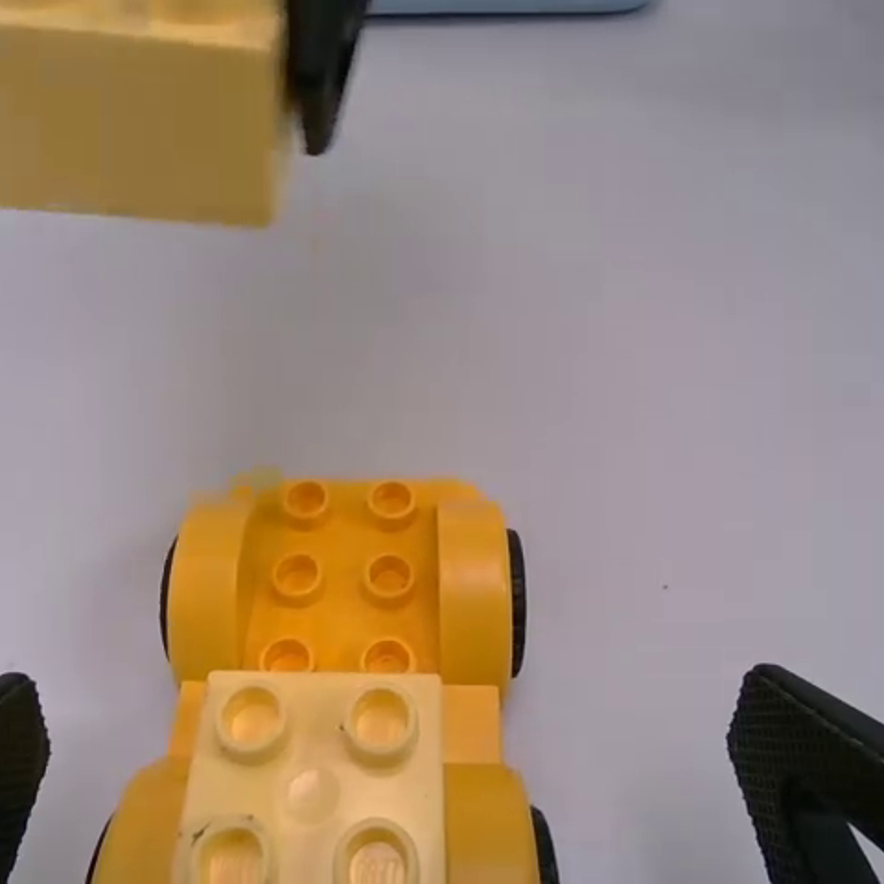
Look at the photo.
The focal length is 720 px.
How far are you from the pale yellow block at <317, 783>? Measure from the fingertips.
I'd put it at 0.5 in.
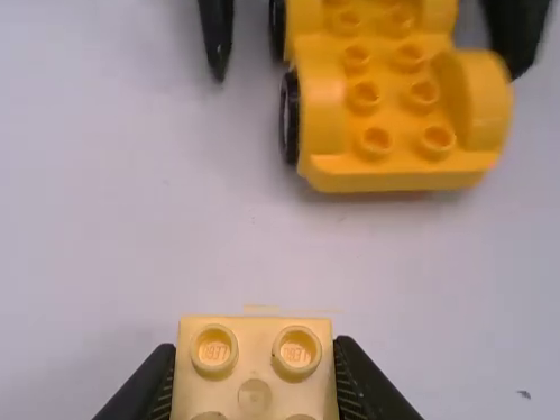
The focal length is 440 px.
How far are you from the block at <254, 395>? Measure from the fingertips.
I'd put it at 0.5 in.
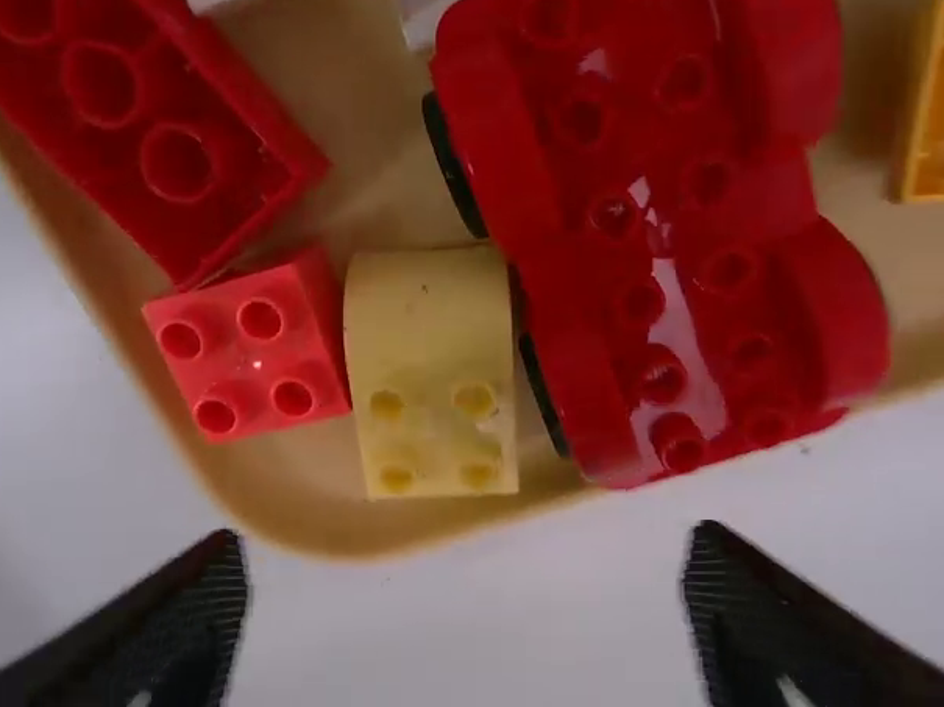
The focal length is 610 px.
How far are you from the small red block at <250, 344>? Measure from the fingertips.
I'd put it at 2.4 in.
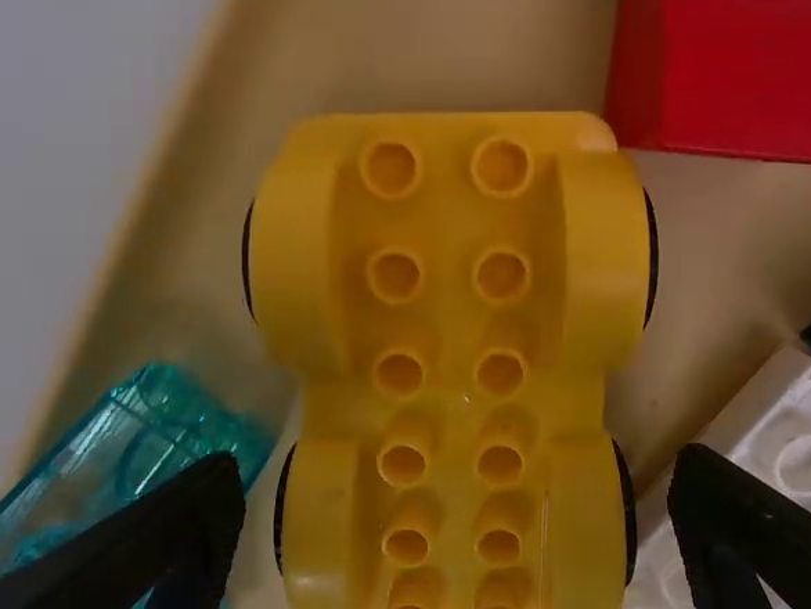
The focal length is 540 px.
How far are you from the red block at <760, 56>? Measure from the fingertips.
I'd put it at 3.2 in.
